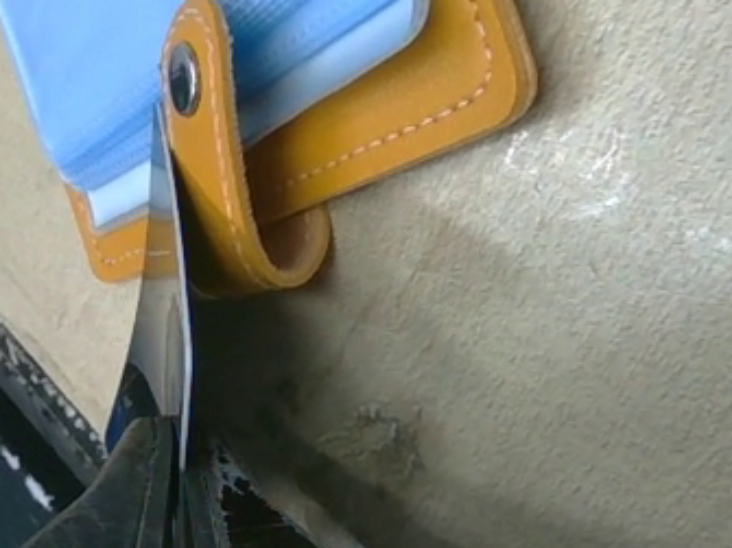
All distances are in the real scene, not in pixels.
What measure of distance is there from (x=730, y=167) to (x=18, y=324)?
0.17 m

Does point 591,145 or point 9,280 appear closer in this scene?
point 591,145

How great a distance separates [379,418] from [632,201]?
0.05 metres

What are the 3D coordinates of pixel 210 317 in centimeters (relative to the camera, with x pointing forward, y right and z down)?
(15.9, -2.7, 0.7)

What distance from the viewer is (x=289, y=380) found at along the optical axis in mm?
149

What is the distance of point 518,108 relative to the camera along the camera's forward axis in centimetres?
10.6

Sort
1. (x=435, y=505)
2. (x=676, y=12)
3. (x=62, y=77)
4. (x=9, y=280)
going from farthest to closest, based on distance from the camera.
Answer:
(x=9, y=280), (x=62, y=77), (x=435, y=505), (x=676, y=12)

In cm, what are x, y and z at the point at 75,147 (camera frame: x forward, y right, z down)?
(15.8, -5.0, -2.2)

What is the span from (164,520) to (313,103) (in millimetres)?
54

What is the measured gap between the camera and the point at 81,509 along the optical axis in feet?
0.32

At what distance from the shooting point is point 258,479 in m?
0.16

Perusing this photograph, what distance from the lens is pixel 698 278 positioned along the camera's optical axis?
4.00 inches

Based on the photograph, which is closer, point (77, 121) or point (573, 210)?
point (573, 210)

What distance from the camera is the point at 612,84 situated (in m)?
0.10

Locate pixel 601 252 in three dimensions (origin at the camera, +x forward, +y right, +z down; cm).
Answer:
(10.8, 2.5, -0.2)

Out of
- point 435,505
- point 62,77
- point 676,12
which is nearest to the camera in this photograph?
point 676,12

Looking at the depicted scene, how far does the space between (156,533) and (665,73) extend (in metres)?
0.07

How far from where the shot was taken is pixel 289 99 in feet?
0.40

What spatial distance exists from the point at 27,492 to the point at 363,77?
0.15m

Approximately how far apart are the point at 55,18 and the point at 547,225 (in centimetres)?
8.8

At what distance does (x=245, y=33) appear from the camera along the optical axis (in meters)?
0.12

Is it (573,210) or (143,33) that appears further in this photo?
(143,33)

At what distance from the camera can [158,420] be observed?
0.13 metres
